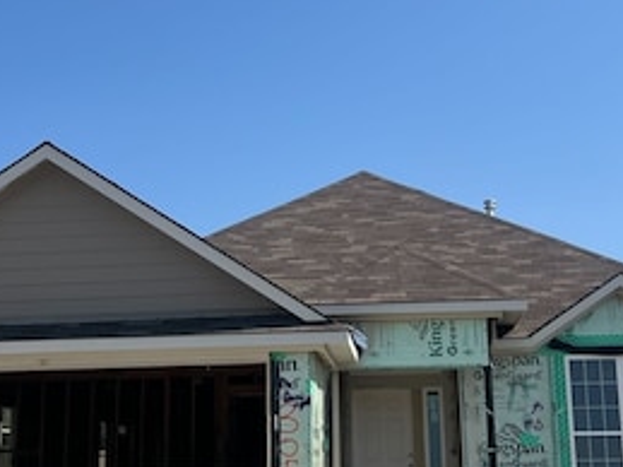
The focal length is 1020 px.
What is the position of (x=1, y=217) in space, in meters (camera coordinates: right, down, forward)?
(-4.04, -0.20, 13.20)

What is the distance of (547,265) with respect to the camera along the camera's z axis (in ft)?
59.8

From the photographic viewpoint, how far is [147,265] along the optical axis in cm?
1282

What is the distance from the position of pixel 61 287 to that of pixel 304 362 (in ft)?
10.8

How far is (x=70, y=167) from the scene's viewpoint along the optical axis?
13.0 meters

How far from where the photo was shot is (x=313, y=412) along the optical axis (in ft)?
41.1

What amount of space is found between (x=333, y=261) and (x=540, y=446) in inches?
168

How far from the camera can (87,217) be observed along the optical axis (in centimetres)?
1304

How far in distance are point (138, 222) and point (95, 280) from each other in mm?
916

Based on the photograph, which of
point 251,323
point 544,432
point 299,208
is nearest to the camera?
point 251,323

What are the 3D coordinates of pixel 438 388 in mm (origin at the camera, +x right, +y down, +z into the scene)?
(2000, 2447, 16073)

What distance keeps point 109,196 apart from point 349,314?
396cm

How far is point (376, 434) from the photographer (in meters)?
16.2

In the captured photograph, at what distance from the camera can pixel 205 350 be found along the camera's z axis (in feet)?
39.8

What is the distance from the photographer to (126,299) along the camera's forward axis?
12.8 metres

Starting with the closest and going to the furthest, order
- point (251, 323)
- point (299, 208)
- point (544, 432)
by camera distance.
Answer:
point (251, 323) < point (544, 432) < point (299, 208)

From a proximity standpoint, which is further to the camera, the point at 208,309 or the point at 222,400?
the point at 222,400

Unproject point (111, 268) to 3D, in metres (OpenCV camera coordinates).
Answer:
(-2.53, 0.45, 12.88)

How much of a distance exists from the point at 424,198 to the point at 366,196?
1.17 m

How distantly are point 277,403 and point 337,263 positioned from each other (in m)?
4.52

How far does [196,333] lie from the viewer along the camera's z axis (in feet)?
39.3

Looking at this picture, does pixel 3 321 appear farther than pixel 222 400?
No
